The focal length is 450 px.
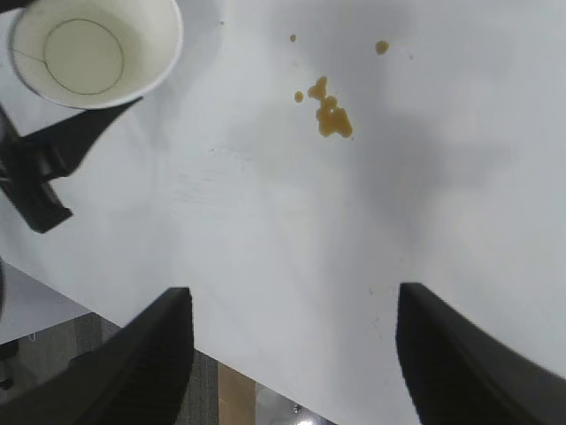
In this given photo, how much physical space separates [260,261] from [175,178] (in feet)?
0.410

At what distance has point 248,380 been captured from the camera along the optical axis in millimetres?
411

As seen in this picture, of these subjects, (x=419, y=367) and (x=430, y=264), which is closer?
(x=419, y=367)

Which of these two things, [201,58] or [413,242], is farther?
[201,58]

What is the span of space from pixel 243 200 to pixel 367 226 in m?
0.117

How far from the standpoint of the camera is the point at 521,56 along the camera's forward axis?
269 millimetres

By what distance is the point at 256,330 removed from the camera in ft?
1.309

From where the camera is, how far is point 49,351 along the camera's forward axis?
2099 mm

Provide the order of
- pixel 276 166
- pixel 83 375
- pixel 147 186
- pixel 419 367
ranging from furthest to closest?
pixel 147 186, pixel 276 166, pixel 419 367, pixel 83 375

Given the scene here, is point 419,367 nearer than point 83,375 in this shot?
No

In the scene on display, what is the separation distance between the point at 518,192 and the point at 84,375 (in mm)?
265

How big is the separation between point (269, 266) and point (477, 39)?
0.748ft

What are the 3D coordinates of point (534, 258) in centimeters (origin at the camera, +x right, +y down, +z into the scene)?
(14.8, 3.3, 27.3)

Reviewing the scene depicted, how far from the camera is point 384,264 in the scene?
32.7cm

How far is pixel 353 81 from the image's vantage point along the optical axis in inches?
13.00

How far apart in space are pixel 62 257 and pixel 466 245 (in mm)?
479

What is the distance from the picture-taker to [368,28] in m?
0.321

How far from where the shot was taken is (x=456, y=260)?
29.8 centimetres

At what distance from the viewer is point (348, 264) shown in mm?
343

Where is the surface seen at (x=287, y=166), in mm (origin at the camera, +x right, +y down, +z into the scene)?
(2, -29, 368)

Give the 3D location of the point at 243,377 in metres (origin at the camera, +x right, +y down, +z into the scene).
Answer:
(-0.038, 0.159, 0.414)

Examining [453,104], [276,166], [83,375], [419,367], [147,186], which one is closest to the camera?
[83,375]

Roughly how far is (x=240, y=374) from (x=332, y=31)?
0.996ft
